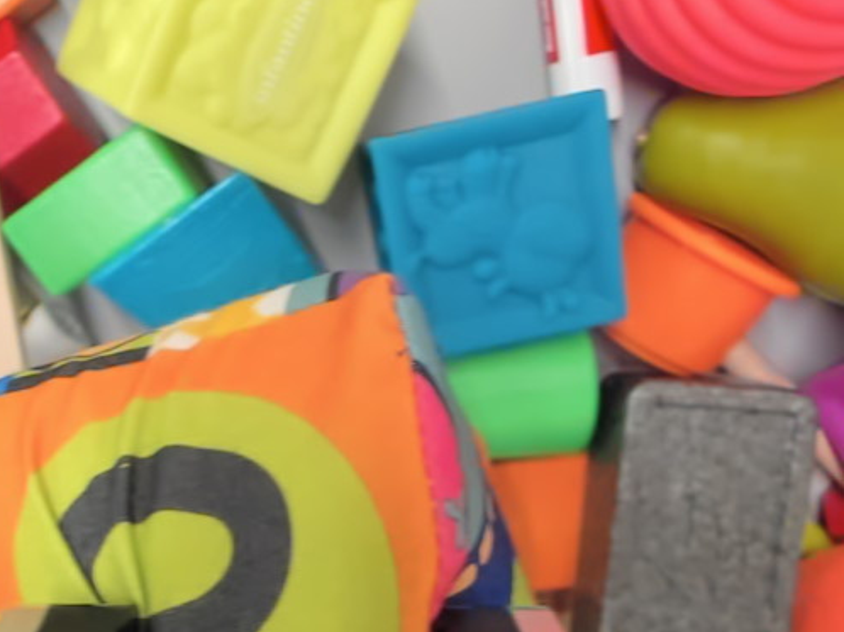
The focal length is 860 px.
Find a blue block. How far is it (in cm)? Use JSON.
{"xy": [495, 204], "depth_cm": 20.5}
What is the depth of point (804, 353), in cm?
27.0
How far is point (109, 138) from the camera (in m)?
0.246
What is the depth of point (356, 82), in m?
0.203
